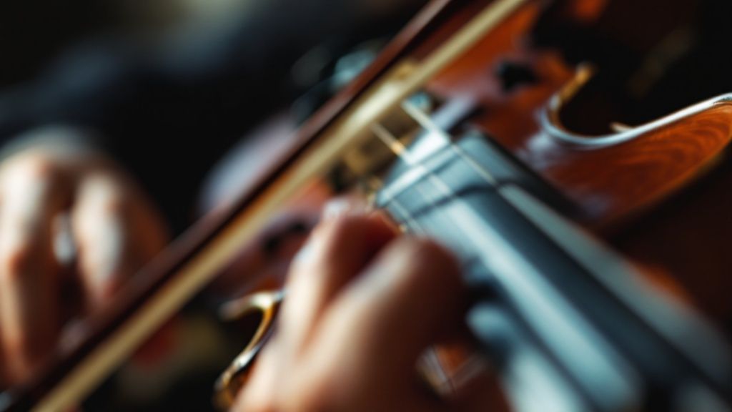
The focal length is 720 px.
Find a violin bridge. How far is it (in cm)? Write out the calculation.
Location: (382, 146)
Endpoints: (337, 189), (432, 96)
Size in pixels = sqrt((432 - 337)**2 + (189 - 96)**2) = 133 px
Real size ~ 4.0 cm
Depth = focal length * real size / size in pixels = 720 * 4.0 / 133 = 21.7 cm
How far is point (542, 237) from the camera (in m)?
0.140
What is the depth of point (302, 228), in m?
0.238
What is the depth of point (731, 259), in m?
0.135
